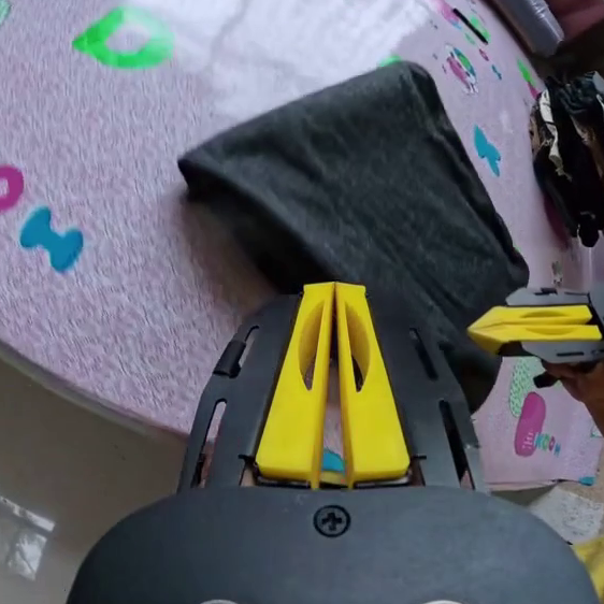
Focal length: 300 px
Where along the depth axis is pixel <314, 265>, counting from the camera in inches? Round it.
8 in
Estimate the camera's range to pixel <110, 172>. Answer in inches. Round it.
7 in
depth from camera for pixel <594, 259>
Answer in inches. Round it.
26 in
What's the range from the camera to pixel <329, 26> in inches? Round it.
12 in
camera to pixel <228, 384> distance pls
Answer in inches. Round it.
3 in
